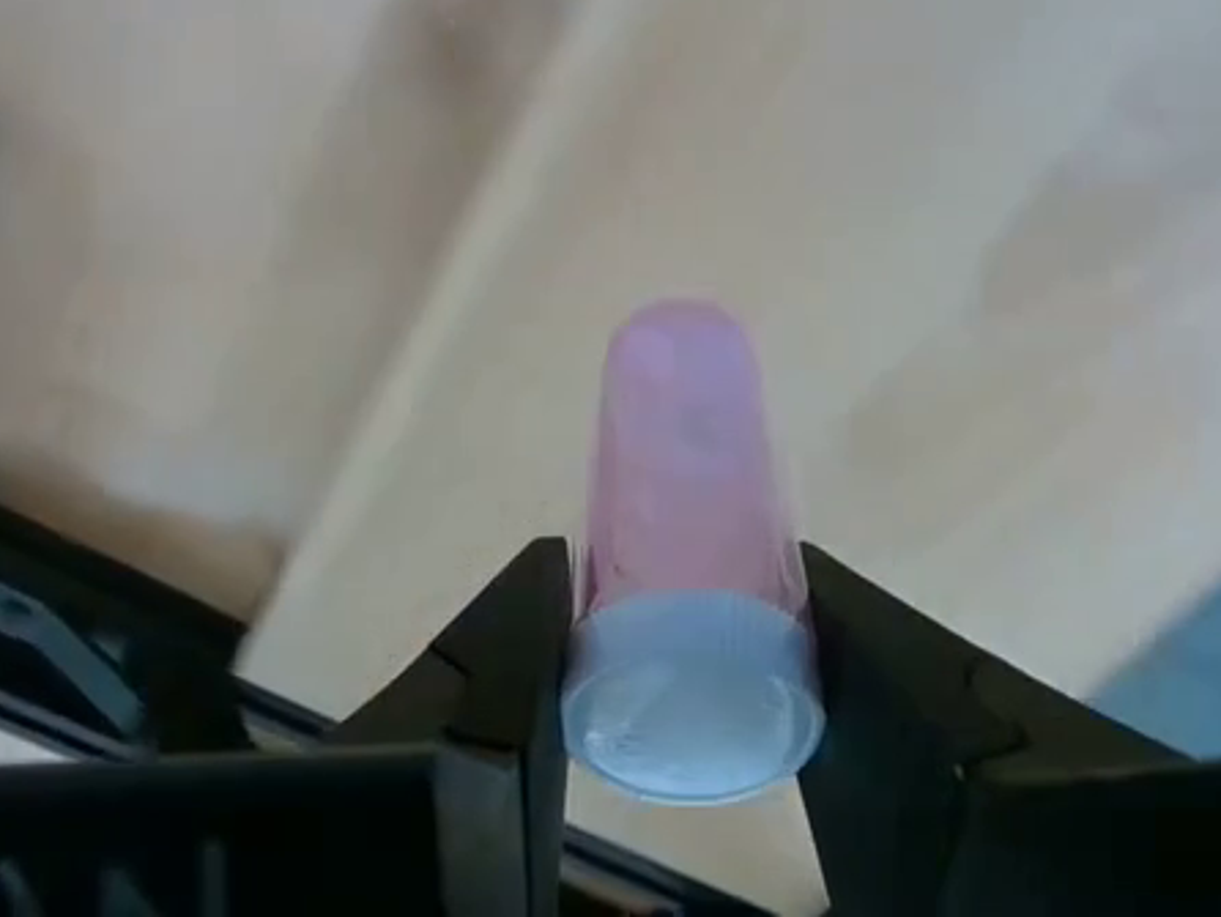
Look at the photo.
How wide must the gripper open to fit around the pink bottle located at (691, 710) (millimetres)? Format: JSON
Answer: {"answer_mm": 23}
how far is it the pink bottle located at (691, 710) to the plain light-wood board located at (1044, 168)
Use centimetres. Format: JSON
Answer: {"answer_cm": 13.9}
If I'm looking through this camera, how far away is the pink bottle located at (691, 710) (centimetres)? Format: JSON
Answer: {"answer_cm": 8.2}
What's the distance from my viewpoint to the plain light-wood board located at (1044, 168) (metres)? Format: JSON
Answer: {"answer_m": 0.169}
